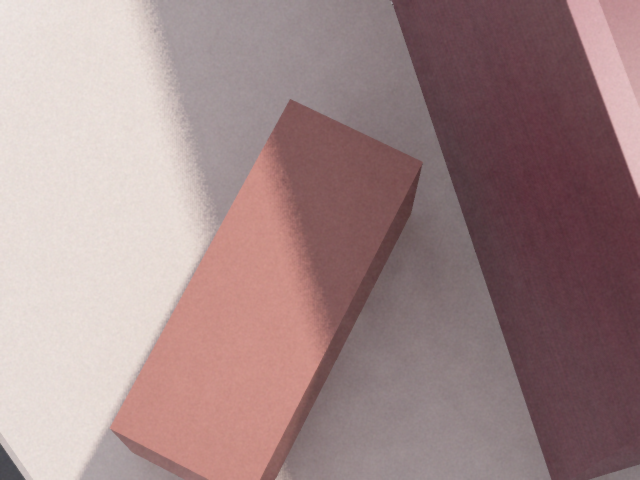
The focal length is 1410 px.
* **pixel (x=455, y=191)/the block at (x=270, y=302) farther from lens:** Pixel (x=455, y=191)
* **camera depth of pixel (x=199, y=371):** 37.6cm
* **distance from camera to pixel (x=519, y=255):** 37.6cm
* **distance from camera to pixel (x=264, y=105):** 44.9cm
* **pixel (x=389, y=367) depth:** 42.6cm
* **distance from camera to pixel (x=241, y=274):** 38.3cm
